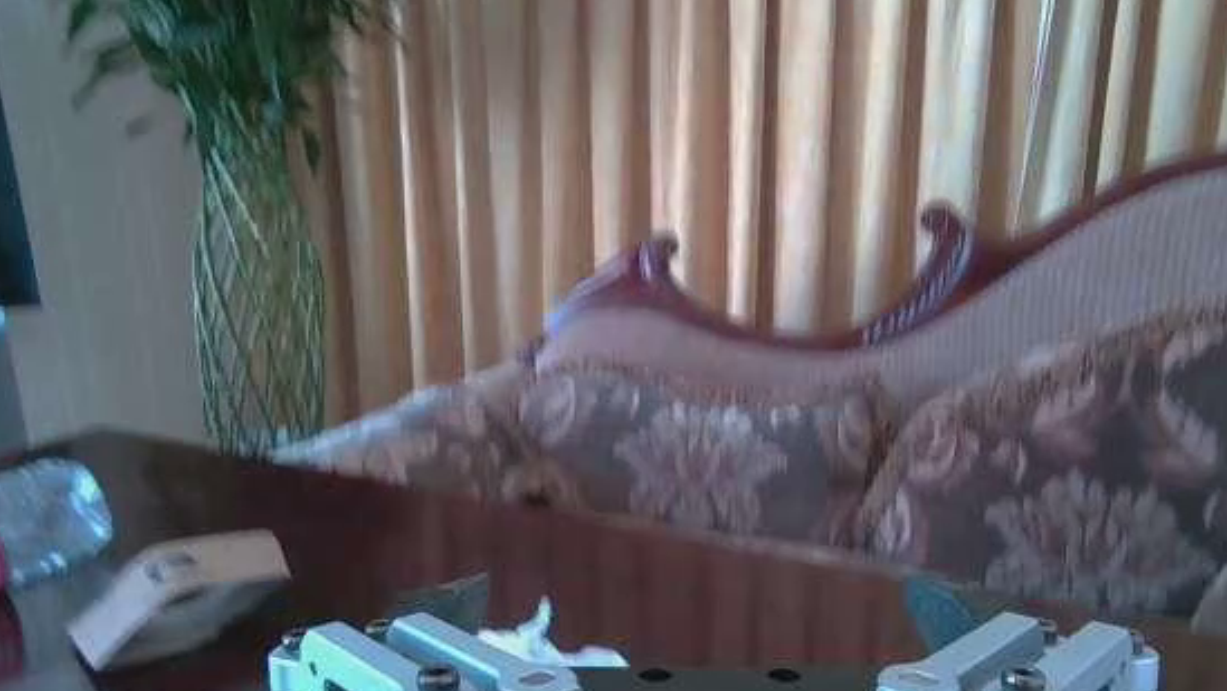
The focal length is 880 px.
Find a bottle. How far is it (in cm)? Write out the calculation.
Pixel: (27, 519)
Endpoints: (4, 472), (37, 579)
Span in the image = √((37 - 4)² + (579 - 472)²) = 112 px
Real span ≈ 7.0 cm
Depth = focal length · real span / span in the image = 880 · 7.0 / 112 = 55.0 cm
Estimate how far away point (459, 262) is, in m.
2.683
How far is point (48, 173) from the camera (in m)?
2.437
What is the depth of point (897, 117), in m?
2.103
